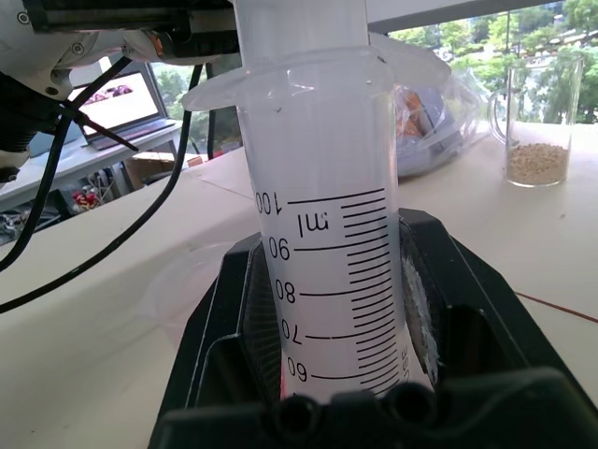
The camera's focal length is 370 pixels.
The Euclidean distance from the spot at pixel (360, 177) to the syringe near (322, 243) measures 1.5 cm.
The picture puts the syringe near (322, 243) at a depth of 7.5 cm.
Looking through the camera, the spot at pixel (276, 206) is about 7.8 cm away.
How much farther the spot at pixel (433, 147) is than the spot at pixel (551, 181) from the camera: 6.2 cm.
